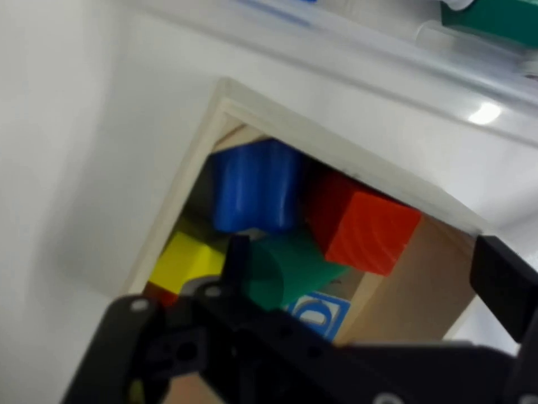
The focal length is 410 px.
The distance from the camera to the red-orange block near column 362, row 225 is 13 centimeters.
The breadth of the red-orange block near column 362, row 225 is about 3 centimeters.
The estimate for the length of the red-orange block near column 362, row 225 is 4 centimeters.
